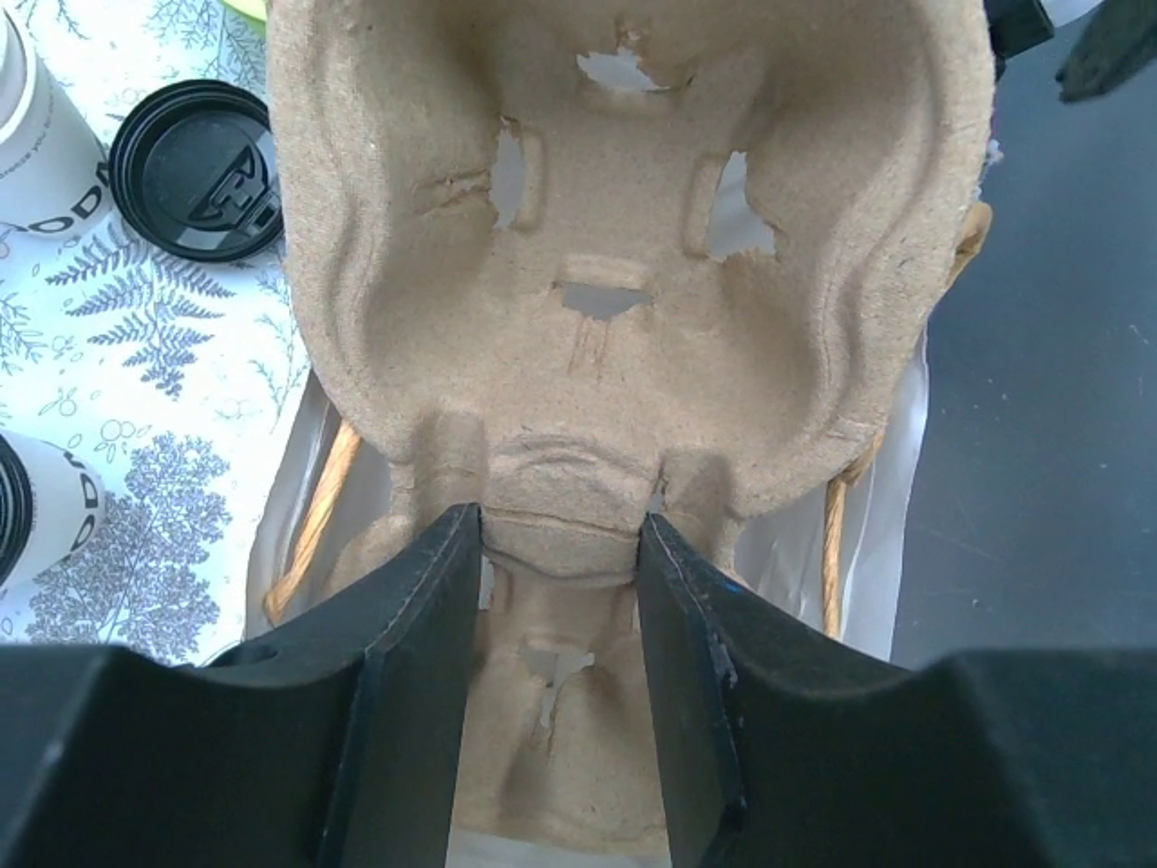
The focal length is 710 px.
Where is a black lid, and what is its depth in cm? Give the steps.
Location: (194, 185)
Edge pixels: (180, 84), (205, 261)
Apparent size = √((205 - 180)² + (261 - 84)²) = 179 px
Actual size ≈ 9.2 cm
Depth = focal length · actual size / apparent size = 710 · 9.2 / 179 = 36.5 cm
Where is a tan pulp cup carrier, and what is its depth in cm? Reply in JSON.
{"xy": [716, 398], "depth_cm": 14.0}
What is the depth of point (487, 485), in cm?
13.7
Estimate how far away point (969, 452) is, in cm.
46.9
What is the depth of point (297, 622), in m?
0.086
